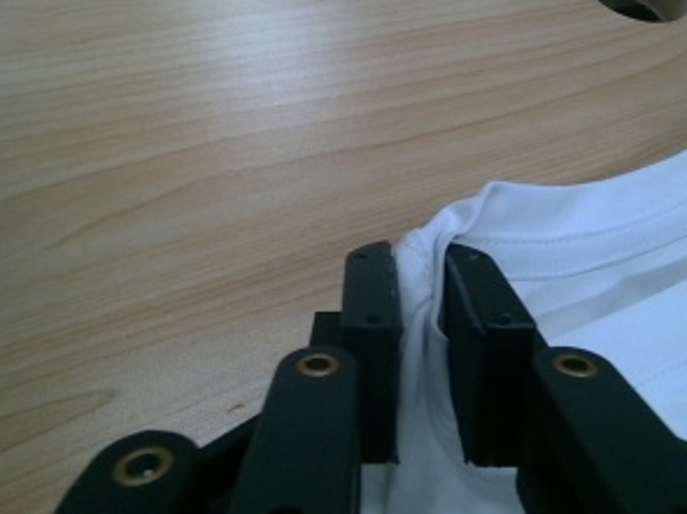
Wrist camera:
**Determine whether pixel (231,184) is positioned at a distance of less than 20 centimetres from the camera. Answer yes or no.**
yes

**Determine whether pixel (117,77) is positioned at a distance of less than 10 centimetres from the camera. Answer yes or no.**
no

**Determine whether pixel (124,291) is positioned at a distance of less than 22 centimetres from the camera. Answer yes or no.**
yes

